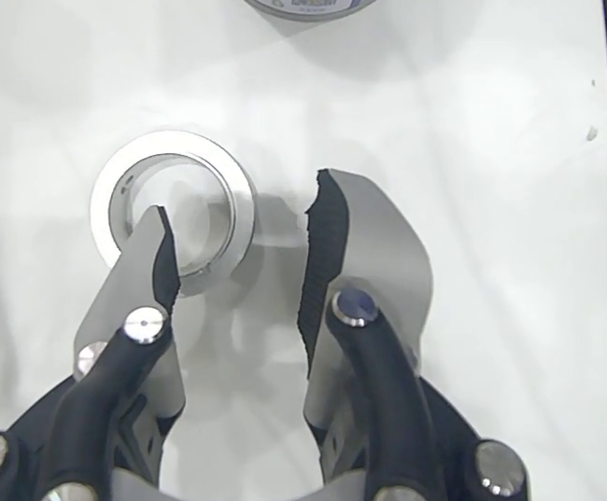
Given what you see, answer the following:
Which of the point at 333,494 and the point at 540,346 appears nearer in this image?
the point at 333,494

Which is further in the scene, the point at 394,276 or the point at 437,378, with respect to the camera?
the point at 437,378

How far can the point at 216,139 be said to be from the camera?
13.2 centimetres

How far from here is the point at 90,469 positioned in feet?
0.207

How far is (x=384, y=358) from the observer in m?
0.081

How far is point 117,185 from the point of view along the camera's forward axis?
0.125 metres

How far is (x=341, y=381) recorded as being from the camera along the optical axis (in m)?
0.084

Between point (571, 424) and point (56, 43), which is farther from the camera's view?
point (571, 424)

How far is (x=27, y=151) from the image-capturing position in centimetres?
13.0

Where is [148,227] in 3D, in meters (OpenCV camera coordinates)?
(-0.039, -0.006, 0.106)

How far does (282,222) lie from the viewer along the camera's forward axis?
0.137 m

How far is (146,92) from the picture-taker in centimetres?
12.9

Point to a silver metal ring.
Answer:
[173,212]

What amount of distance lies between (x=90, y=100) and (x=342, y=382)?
111mm

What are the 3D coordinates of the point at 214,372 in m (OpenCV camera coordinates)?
(-0.029, 0.039, 0.144)

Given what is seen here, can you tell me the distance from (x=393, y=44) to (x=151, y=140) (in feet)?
0.255

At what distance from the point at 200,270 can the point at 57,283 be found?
48 millimetres
